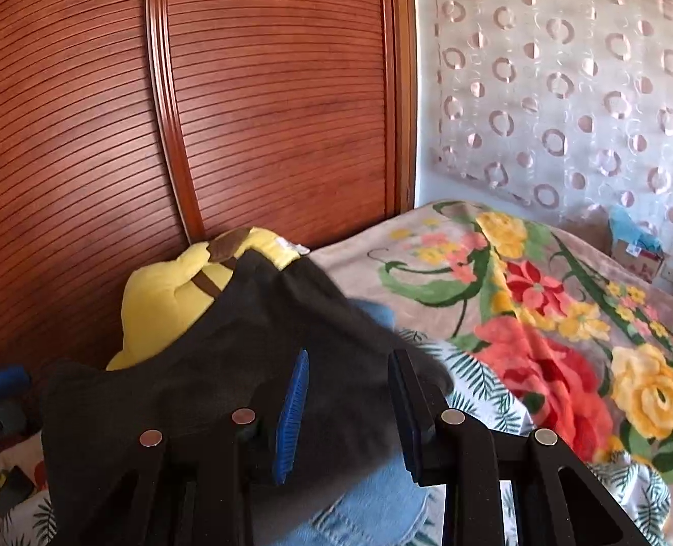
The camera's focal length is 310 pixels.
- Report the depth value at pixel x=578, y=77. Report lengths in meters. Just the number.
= 0.97
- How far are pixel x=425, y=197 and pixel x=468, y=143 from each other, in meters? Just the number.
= 0.54
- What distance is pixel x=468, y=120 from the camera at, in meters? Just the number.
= 1.61
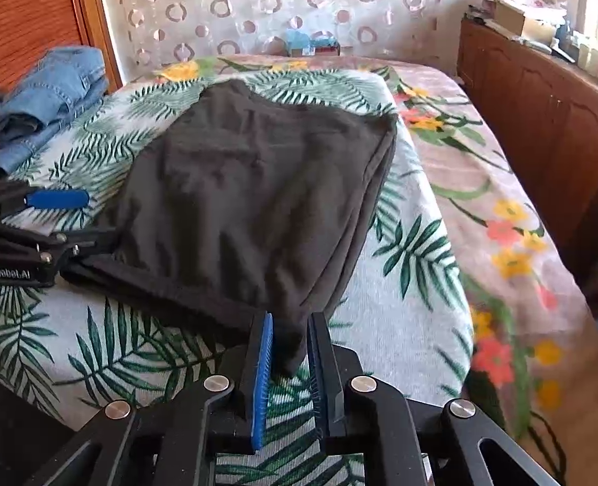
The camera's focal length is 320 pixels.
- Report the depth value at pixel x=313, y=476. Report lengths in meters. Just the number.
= 0.12
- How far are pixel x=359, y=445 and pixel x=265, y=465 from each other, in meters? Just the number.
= 0.09
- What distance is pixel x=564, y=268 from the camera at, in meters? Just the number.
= 0.50
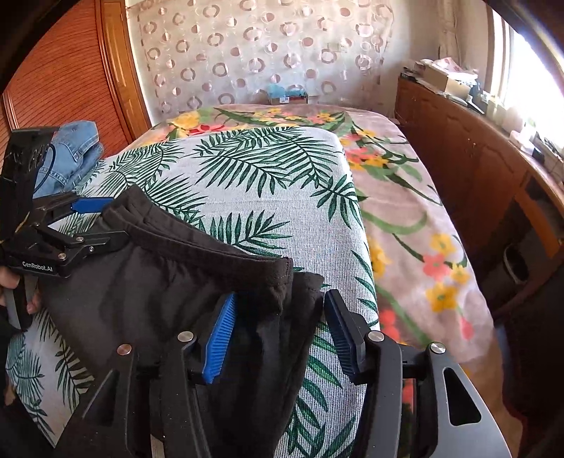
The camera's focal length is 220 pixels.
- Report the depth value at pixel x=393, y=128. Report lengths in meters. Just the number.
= 0.91
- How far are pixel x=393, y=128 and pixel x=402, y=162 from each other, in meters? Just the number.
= 0.37
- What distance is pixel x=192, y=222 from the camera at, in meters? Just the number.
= 0.18
